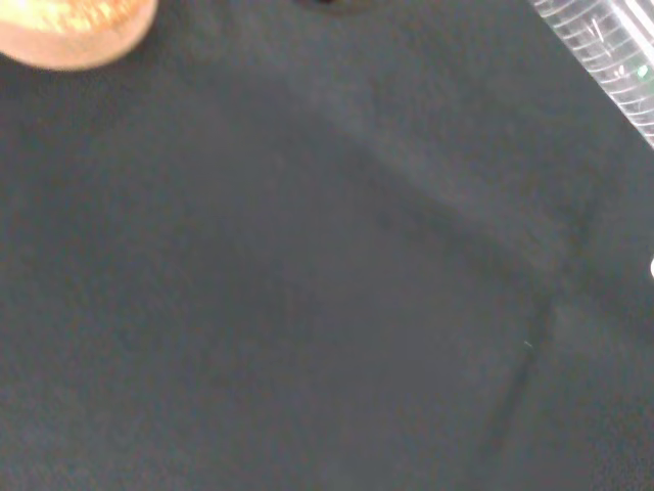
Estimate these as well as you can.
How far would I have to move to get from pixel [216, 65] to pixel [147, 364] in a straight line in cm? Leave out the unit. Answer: 12.8
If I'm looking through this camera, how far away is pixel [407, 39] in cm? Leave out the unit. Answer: 30.6
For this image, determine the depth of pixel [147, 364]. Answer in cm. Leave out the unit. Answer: 24.0
